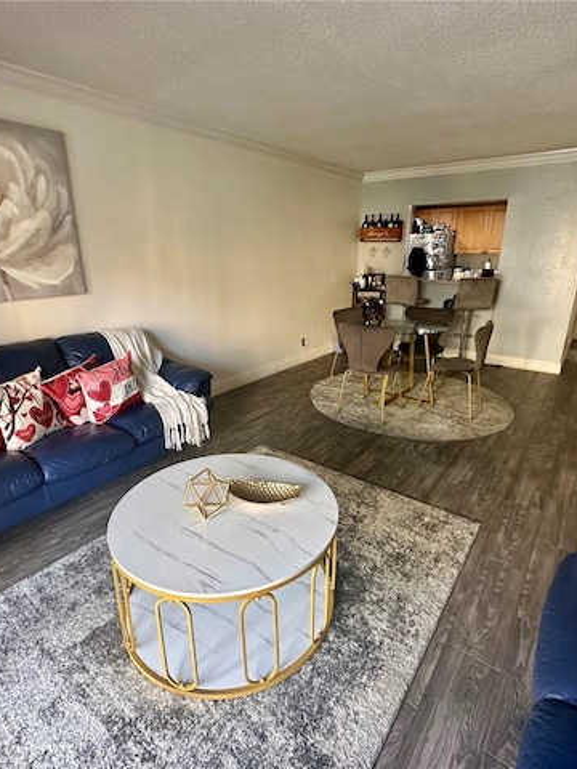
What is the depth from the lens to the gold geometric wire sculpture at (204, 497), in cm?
175.1
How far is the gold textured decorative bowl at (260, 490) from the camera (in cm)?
177.1
